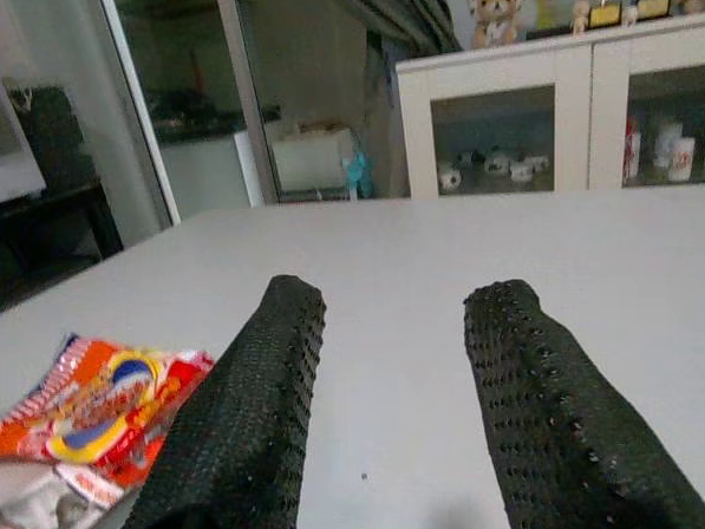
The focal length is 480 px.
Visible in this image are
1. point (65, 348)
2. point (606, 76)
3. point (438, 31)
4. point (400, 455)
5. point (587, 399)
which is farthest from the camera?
point (438, 31)

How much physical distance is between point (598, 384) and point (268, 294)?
5.8 centimetres

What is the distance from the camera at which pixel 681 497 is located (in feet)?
0.180

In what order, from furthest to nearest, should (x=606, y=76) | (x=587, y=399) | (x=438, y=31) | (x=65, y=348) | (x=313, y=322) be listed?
1. (x=438, y=31)
2. (x=606, y=76)
3. (x=65, y=348)
4. (x=313, y=322)
5. (x=587, y=399)

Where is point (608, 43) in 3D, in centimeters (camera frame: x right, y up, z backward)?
(45.1, 39.1, -82.1)

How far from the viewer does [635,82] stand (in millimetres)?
843

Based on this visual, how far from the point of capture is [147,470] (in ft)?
0.861

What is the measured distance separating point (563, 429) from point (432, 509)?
17.6 centimetres

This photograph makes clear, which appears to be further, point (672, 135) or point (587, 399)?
point (672, 135)

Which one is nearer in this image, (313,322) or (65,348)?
(313,322)

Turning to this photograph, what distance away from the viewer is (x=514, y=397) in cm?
7.5

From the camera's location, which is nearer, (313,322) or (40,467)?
(313,322)

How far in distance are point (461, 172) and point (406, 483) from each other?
0.889 metres

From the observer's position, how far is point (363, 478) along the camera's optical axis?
0.236 m

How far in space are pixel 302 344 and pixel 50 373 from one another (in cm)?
34.3

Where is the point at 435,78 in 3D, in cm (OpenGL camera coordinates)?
(16.2, 36.6, -92.7)

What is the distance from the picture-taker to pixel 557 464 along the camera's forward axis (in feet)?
0.205

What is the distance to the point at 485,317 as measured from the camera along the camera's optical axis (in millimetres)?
94

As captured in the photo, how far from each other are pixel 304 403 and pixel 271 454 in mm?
18

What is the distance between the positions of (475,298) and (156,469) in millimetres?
70

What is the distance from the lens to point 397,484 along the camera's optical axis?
0.228 metres

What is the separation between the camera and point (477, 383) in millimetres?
105

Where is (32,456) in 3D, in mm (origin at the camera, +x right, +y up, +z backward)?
(-180, -108, -270)
